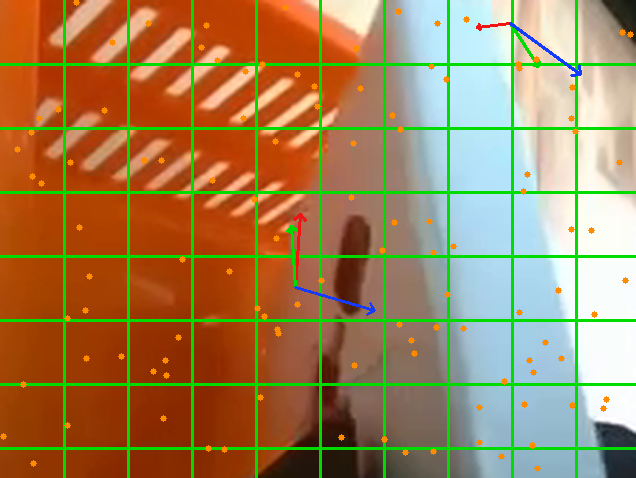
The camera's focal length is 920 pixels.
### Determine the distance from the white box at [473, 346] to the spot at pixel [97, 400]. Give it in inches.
3.7 inches.

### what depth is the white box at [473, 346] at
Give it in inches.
3.4 inches.

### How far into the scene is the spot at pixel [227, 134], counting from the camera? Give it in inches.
6.5 inches.

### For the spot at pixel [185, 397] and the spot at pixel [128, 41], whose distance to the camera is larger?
The spot at pixel [185, 397].

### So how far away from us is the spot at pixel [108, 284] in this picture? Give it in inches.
6.8 inches.

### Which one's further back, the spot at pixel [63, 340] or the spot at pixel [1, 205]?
The spot at pixel [63, 340].

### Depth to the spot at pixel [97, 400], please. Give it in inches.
6.4 inches.

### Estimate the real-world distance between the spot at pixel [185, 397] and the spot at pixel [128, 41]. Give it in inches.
2.7 inches.

